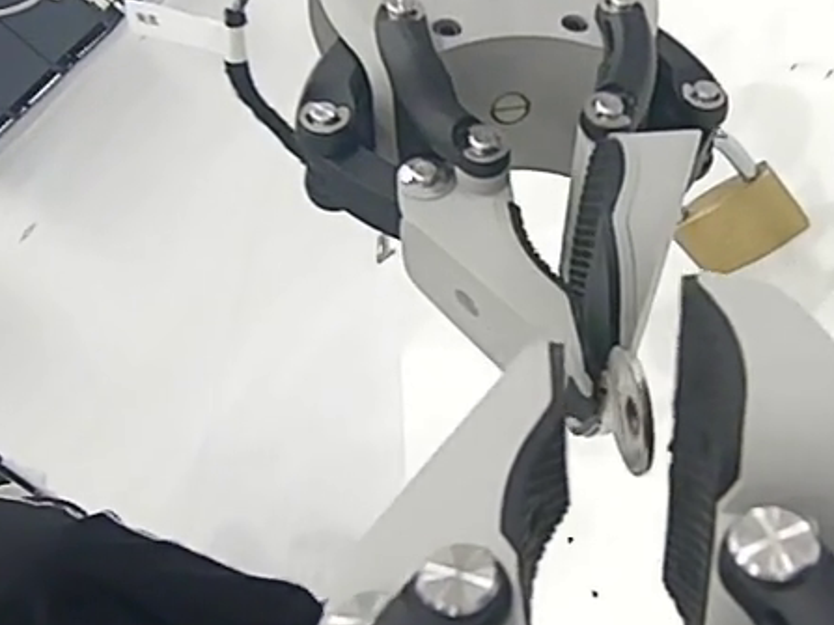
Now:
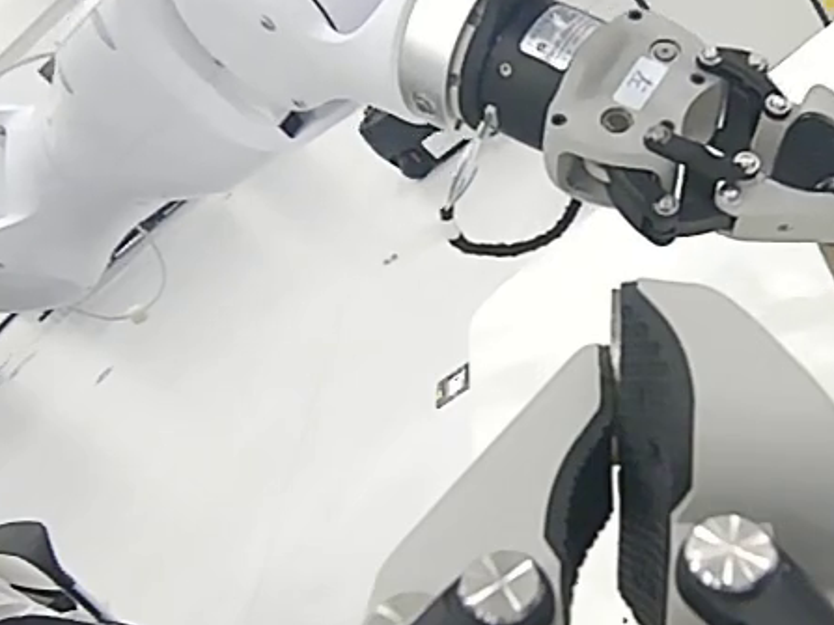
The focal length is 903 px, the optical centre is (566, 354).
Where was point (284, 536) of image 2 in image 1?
[229, 397]
